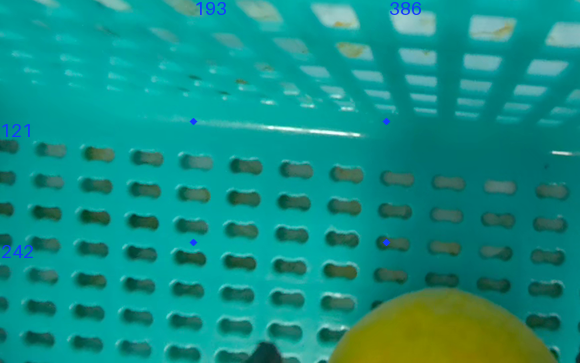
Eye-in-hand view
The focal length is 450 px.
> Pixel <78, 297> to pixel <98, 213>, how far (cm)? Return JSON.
{"value_cm": 2.5}
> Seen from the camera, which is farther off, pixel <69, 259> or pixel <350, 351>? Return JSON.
{"value": "pixel <69, 259>"}
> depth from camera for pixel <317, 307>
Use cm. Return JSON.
{"value_cm": 14.7}
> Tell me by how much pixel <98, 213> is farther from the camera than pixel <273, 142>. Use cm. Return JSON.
{"value_cm": 2.3}
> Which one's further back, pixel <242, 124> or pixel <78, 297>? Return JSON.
{"value": "pixel <78, 297>"}
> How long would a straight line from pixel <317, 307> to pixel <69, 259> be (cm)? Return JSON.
{"value_cm": 7.9}
